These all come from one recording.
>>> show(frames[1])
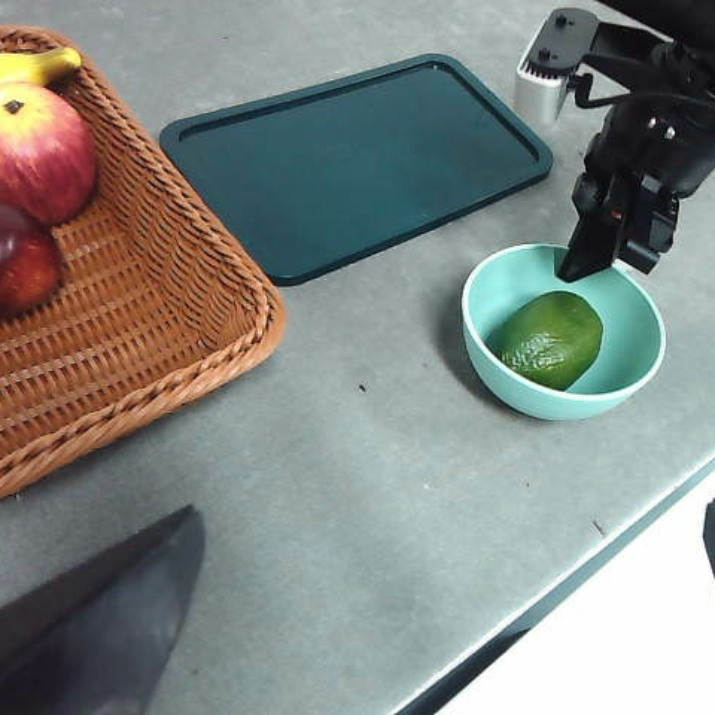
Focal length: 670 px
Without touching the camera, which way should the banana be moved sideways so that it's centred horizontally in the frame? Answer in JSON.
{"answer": "right"}
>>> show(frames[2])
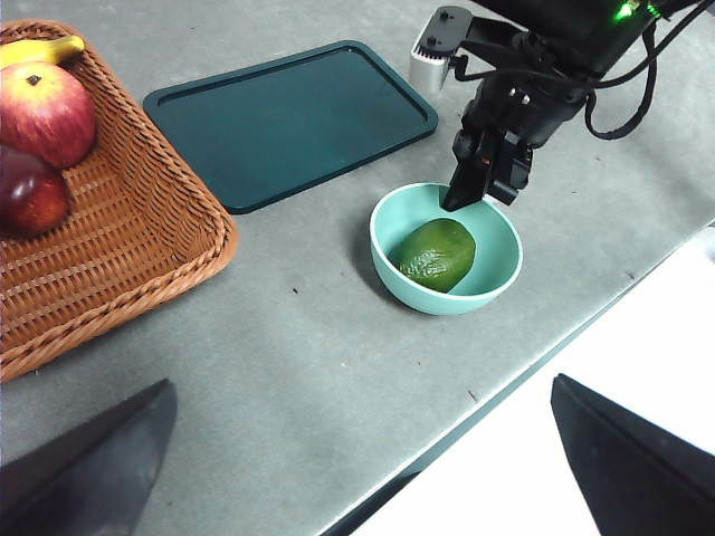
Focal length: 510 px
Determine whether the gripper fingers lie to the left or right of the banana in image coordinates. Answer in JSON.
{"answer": "right"}
